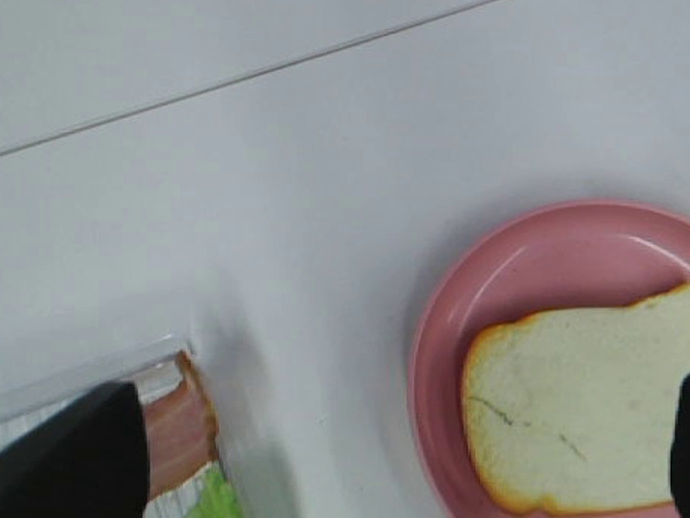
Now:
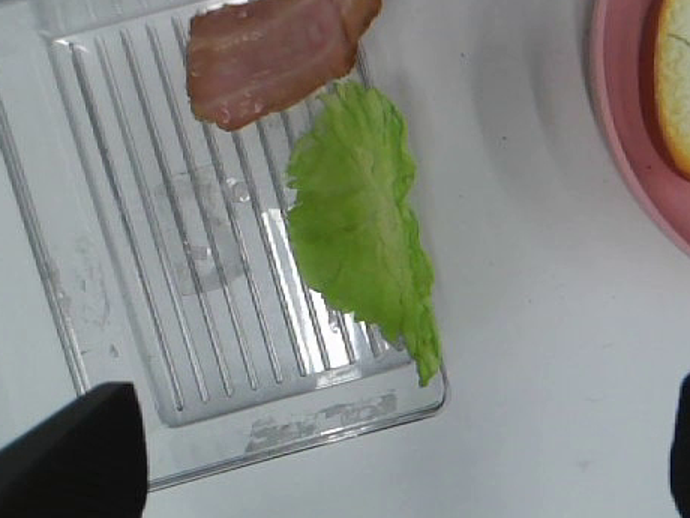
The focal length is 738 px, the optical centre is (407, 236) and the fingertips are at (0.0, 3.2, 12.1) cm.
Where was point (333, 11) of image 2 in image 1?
[195, 423]
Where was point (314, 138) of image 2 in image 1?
[199, 511]
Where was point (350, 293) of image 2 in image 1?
out of view
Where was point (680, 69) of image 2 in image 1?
[483, 424]
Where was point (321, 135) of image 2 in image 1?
[205, 508]
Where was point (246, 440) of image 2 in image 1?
out of view
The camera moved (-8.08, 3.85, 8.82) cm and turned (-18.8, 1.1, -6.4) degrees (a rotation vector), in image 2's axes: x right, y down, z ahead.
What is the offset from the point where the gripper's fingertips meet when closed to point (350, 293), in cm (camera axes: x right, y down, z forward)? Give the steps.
Same point in image 1: out of view, so can't triangulate
Estimated depth ≈ 31.5 cm
Right of the camera = (x − centre x) × depth / focal length = (350 − 407) × 31.5 / 738 = -2.4 cm
Down from the camera = (y − centre y) × depth / focal length = (293 − 236) × 31.5 / 738 = 2.4 cm
Offset = (right, down, depth) − fingertips = (-2.4, 2.4, 31.5) − (0.0, 3.2, 12.1) = (-2.4, -0.8, 19.4) cm
Between the fingers? no
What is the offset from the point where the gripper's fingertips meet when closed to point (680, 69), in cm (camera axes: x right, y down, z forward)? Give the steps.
Same point in image 1: (483, 424)
Lens distortion: small
Corrected for the turn = (483, 424) rotated by (18.8, -1.1, 6.4) degrees = (459, 184)
Disparity in x = 459 − 680 = -221 px
Pixels from centre = 459 − 407 = 52 px
Depth = (focal length × move right − pixels from centre × move ahead) / disparity = (738 × (-8.08) − 52 × 8.82) / (-221) = (-5963.04 − 458.64) / (-221) = -6421.68 / (-221) = 29.1 cm
Right of the camera = (x − centre x) × depth / focal length = (680 − 407) × 29.1 / 738 = 10.8 cm
Down from the camera = (y − centre y) × depth / focal length = (69 − 236) × 29.1 / 738 = -6.6 cm
Offset = (right, down, depth) − fingertips = (10.8, -6.6, 29.1) − (0.0, 3.2, 12.1) = (10.8, -9.8, 17.0) cm
Between the fingers? no
